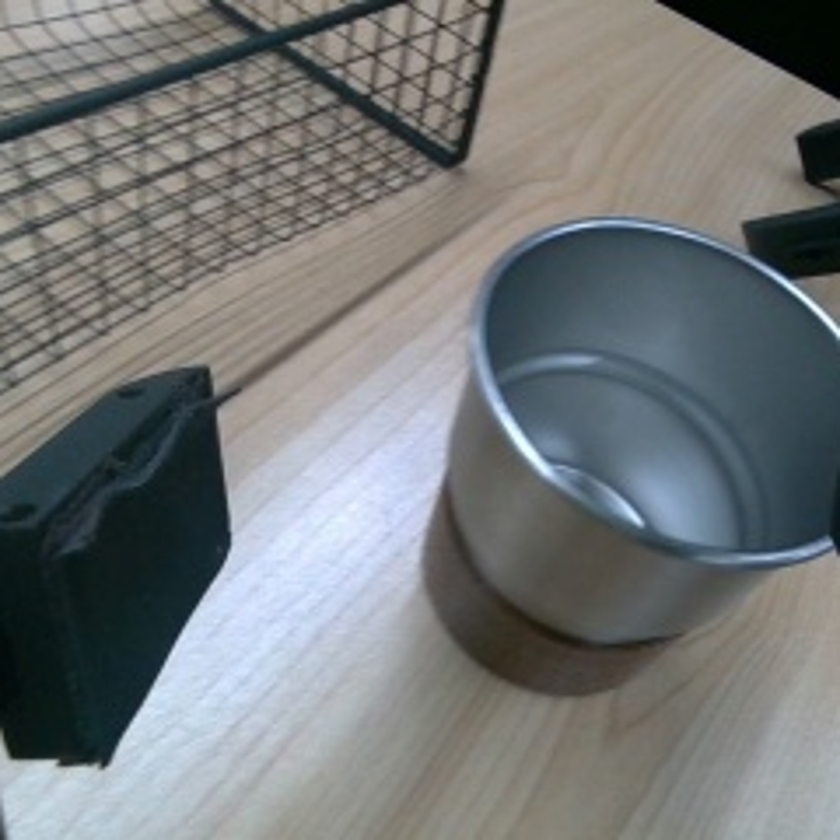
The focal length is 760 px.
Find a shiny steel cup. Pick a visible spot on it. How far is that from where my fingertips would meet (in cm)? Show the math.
Where the fingertips would meet: at (552, 463), depth ≈ 11.2 cm
Shiny steel cup: at (659, 393), depth ≈ 18.5 cm
Ahead = object depth - fingertip depth = 18.5 - 11.2 = 7.3 cm
Right of the fingertips ≈ 3.3 cm
Down from the fingertips ≈ -1.3 cm
Distance = √(ahead² + right² + down²) = √(7.3² + 3.3² + (-1.3)²) = 8.1 cm
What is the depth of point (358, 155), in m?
0.286
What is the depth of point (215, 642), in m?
0.171
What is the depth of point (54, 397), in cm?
19.9
